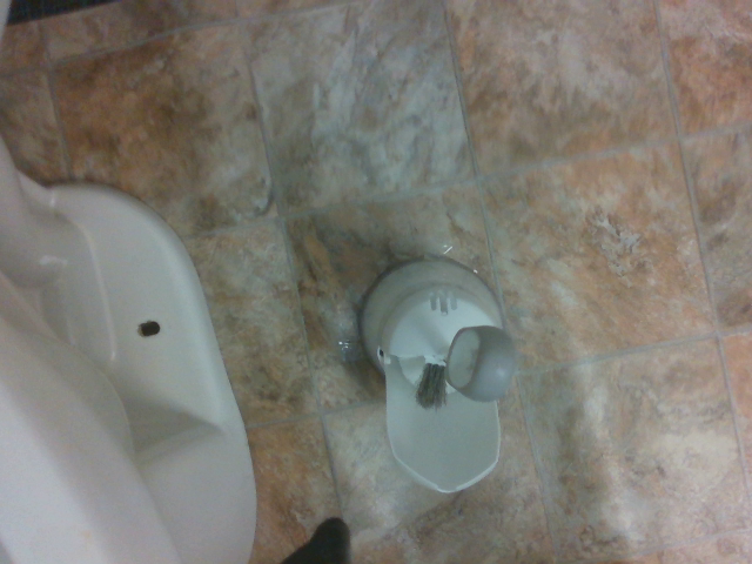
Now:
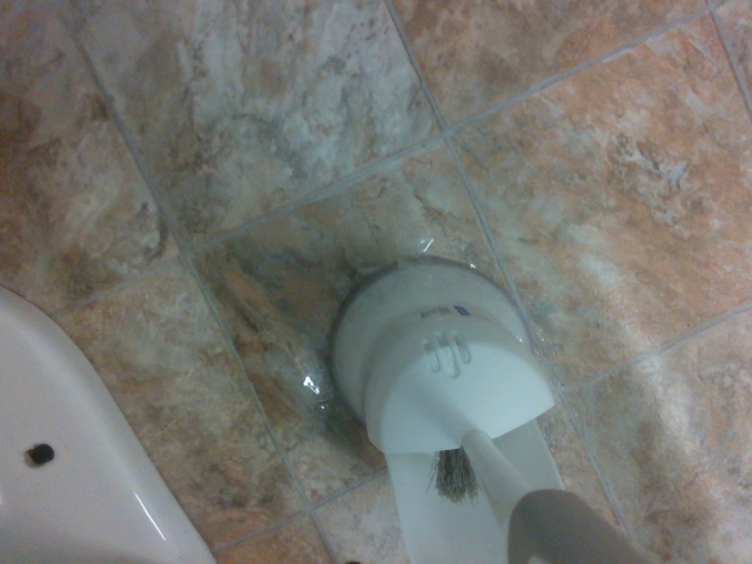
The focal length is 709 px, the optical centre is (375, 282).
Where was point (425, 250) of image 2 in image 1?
[445, 253]
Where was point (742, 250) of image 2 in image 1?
[665, 305]
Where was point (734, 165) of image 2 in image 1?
[672, 244]
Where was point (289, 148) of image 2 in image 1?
[369, 164]
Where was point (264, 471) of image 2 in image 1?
[297, 380]
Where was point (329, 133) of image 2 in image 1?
[399, 161]
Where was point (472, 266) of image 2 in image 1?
[475, 271]
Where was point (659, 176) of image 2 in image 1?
[619, 240]
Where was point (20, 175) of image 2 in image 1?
[187, 139]
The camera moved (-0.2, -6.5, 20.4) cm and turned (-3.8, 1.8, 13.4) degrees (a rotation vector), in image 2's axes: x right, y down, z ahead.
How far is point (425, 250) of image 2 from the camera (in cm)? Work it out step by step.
In image 1: (445, 253)
Lens distortion: small
With the camera's turn undone = (445, 253) rotated by (3.8, -1.8, -13.4) degrees = (409, 193)
Shift in y = 193 - 250 = -57 px
Pixels from centre = 193 - 282 = -89 px
Depth = (focal length · move down - pixels from centre · move ahead) / shift = (709 · (-6.5) - (-89) · 20.4) / (-57) = (-4608.5 - (-1815.6)) / (-57) = -2792.9 / (-57) = 49.0 cm
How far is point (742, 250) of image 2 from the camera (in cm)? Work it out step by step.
In image 1: (665, 305)
Lens distortion: small
With the camera's turn undone = (665, 305) rotated by (3.8, -1.8, -13.4) degrees = (632, 194)
Shift in x = 632 - 742 = -110 px
Pixels from centre = 632 - 375 = 257 px
Depth = (focal length · move right - pixels from centre · move ahead) / shift = (709 · (-0.2) - 257 · 20.4) / (-110) = (-141.8 - 5242.8) / (-110) = -5384.6 / (-110) = 49.0 cm
